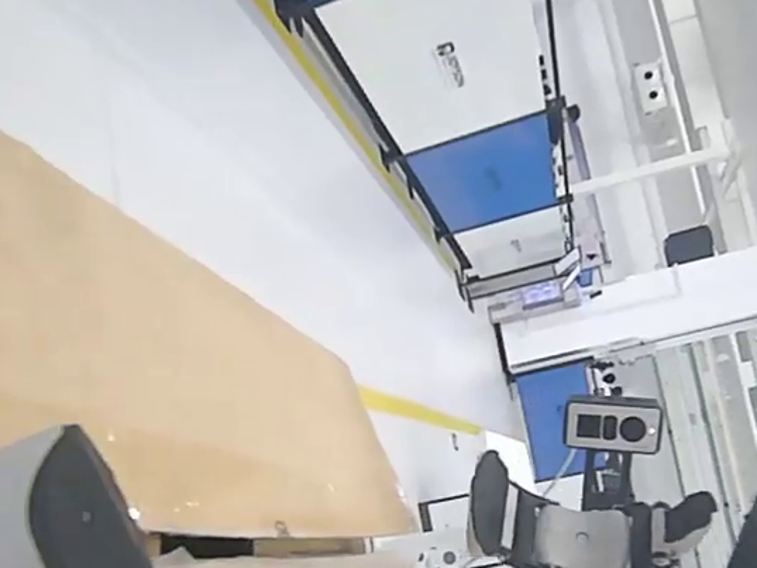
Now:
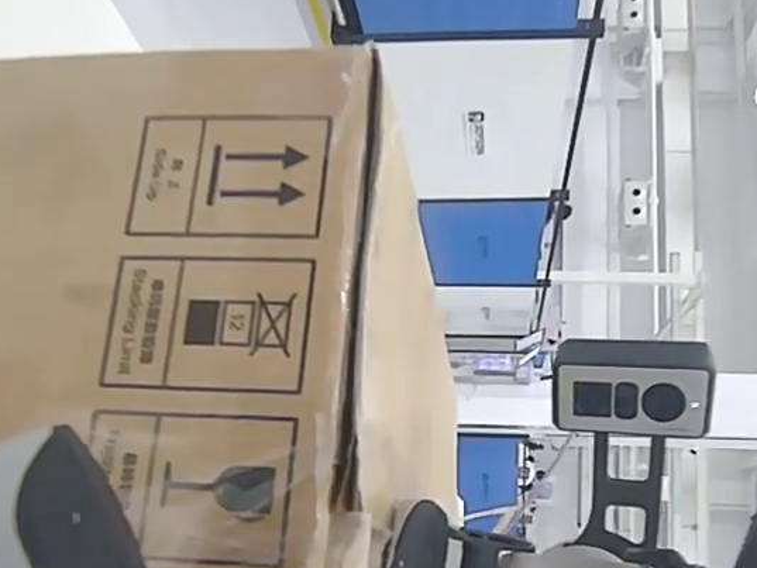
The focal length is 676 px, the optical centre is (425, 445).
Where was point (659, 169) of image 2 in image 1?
[666, 44]
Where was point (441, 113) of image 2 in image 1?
[411, 56]
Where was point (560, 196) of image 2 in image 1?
[558, 104]
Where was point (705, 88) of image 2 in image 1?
out of view
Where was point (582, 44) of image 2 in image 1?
out of view
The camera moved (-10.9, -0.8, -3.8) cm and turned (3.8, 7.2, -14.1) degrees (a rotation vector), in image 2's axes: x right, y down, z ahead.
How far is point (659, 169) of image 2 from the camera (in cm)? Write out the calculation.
Match in image 1: (666, 44)
Lens distortion: too large to triangulate
Depth: about 641.3 cm
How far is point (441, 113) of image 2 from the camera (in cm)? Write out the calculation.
Match in image 1: (411, 56)
Lens distortion: too large to triangulate
Depth: about 313.8 cm
